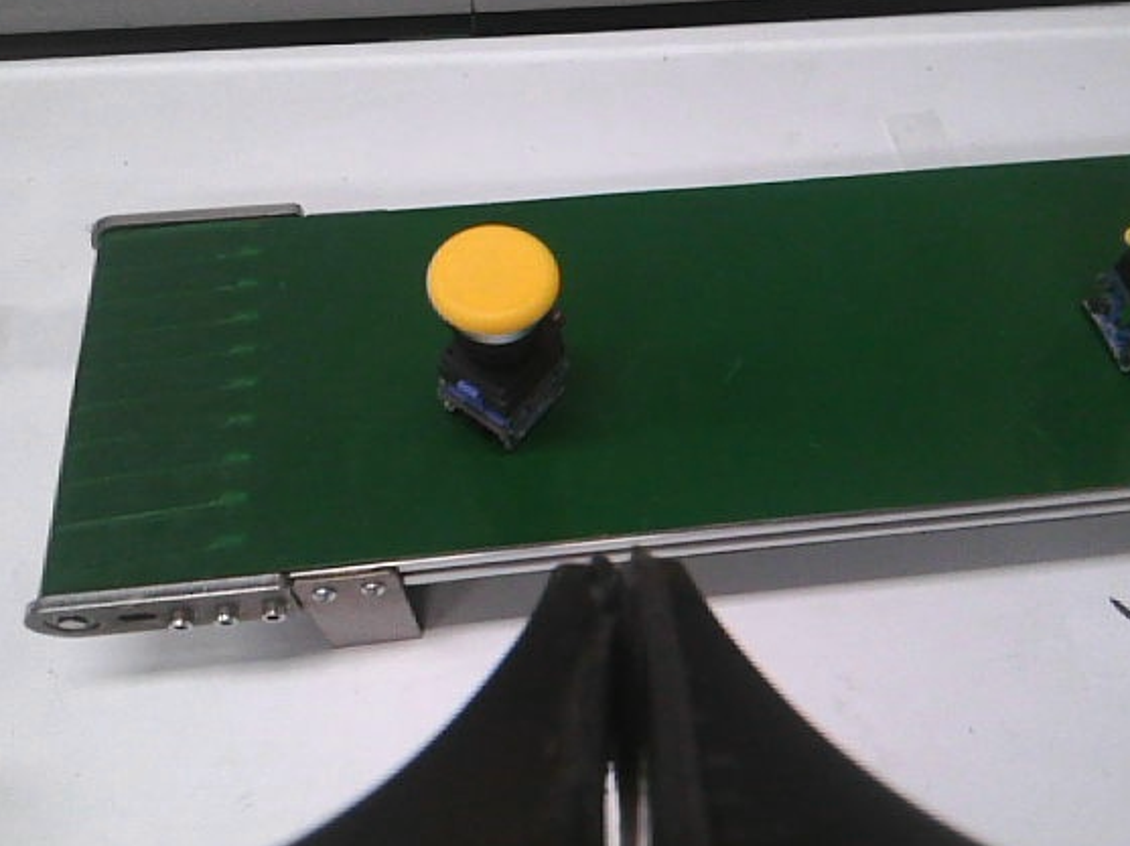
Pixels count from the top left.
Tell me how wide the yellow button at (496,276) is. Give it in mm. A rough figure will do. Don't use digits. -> thirty-eight millimetres
